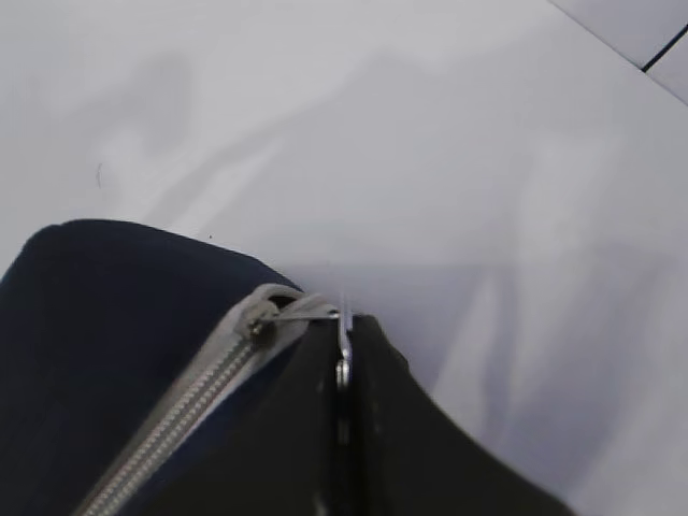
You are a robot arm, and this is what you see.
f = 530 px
[request] Which one is farther, camera-wise: the point at (521, 340) or the point at (325, 24)?
A. the point at (521, 340) B. the point at (325, 24)
[reply] B. the point at (325, 24)
[request] Which one is farther, camera-wise: the point at (440, 361) or the point at (143, 61)?
A. the point at (440, 361) B. the point at (143, 61)
[reply] B. the point at (143, 61)
[request] i need the depth for the point at (421, 66)
A. 18.9 cm B. 5.0 cm C. 36.8 cm D. 9.7 cm
[reply] C. 36.8 cm
[request] How much distance separates the camera from the point at (442, 170)?
A. 34.8 cm B. 75.1 cm C. 16.1 cm D. 7.5 cm
[reply] A. 34.8 cm
